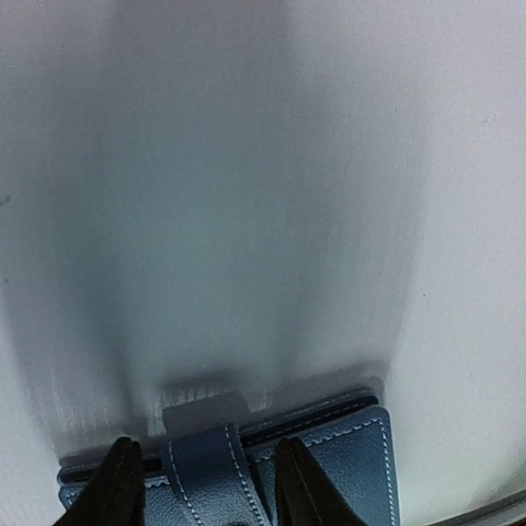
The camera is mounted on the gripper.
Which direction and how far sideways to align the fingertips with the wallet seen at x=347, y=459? right 3.5 cm
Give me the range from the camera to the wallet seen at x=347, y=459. 9.4 cm
